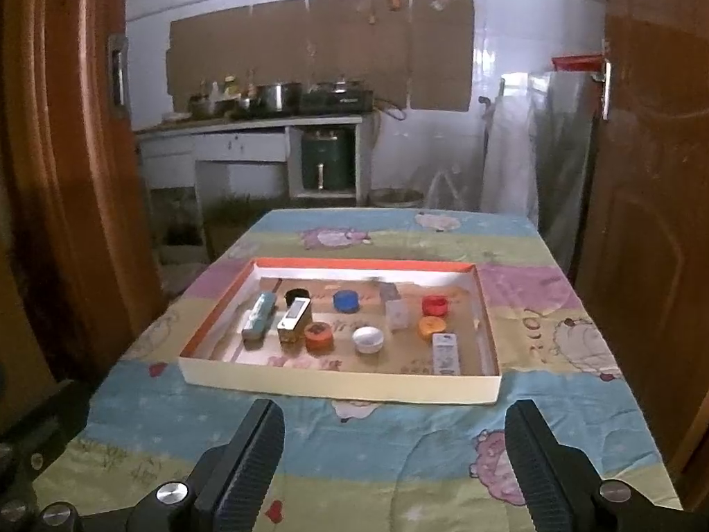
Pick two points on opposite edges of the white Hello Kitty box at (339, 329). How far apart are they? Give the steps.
True size ≈ 31.4 cm
Endpoints: (200, 326), (492, 334)
Size in the image = √((492 - 200)² + (334 - 326)²) = 292 px
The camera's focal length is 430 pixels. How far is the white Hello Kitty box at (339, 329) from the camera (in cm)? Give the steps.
Depth = focal length × true size / size in the image = 430 × 31.4 / 292 = 46.2 cm
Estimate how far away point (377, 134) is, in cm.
222.3
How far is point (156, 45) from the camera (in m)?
2.01
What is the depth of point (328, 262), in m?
0.56
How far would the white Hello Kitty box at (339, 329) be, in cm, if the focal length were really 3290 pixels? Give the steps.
Depth = focal length × true size / size in the image = 3290 × 31.4 / 292 = 353.8 cm
